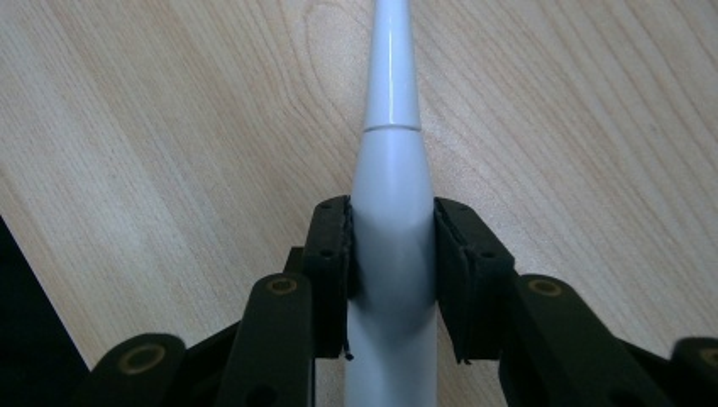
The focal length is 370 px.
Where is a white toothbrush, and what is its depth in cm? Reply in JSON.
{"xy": [390, 211], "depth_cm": 8.7}
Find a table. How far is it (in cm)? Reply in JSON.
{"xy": [171, 128], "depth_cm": 12.0}
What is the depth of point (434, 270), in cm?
9.0
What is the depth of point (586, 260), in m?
0.108
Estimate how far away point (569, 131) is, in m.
0.108
